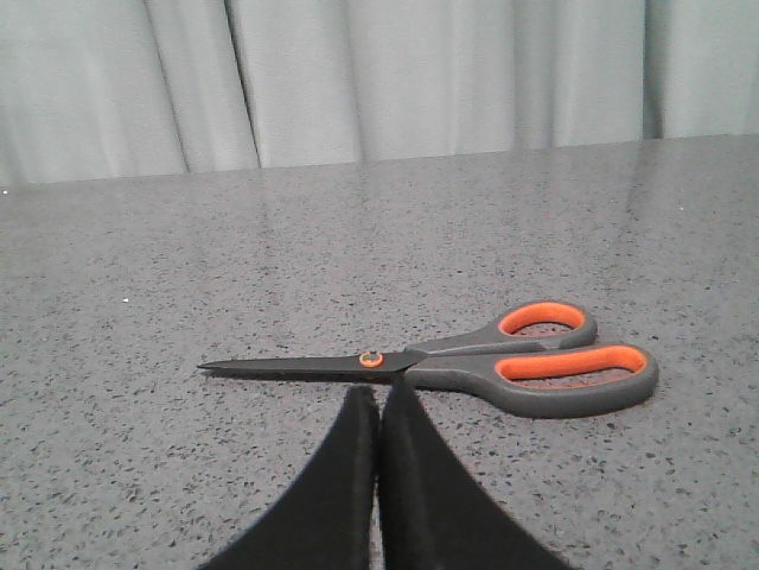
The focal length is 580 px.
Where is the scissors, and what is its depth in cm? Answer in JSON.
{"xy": [499, 362], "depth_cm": 25.3}
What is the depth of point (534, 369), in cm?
25.5
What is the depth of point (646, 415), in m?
0.235
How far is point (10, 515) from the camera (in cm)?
20.6
